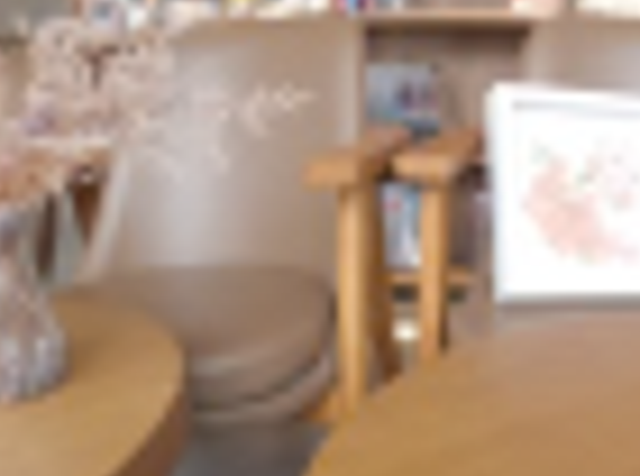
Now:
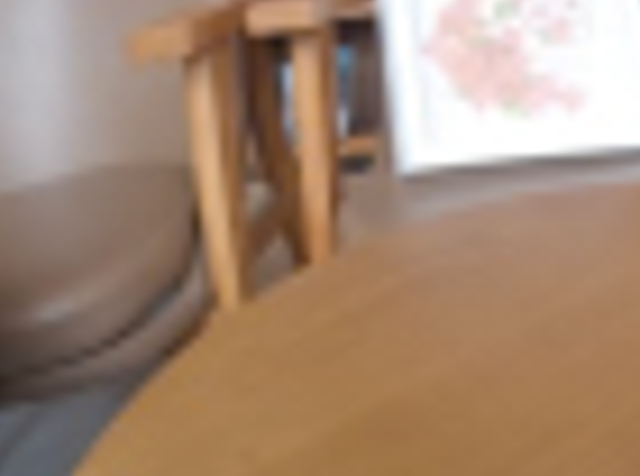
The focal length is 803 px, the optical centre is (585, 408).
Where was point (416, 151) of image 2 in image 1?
[511, 283]
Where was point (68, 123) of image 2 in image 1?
[211, 220]
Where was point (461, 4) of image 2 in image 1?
[551, 172]
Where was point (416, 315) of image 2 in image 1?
[540, 377]
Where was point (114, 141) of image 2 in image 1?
[251, 242]
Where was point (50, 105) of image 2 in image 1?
[196, 201]
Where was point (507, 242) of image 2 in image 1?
[593, 343]
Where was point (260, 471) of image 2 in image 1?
[457, 443]
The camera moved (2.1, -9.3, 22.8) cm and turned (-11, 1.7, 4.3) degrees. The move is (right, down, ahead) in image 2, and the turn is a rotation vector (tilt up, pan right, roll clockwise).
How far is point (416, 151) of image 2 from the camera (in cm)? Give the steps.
Match in image 1: (511, 283)
Lens distortion: too large to triangulate
Estimated depth ≈ 73.8 cm
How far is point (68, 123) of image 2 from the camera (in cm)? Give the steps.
Match in image 1: (211, 220)
Lens distortion: too large to triangulate
Estimated depth ≈ 84.9 cm
